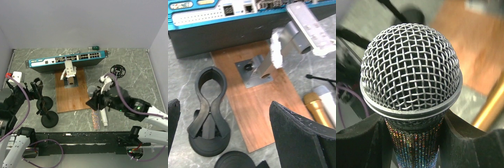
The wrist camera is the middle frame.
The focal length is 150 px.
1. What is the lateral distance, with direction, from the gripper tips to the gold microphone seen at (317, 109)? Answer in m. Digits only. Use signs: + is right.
0.261
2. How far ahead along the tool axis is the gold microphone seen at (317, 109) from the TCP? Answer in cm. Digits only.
14.5
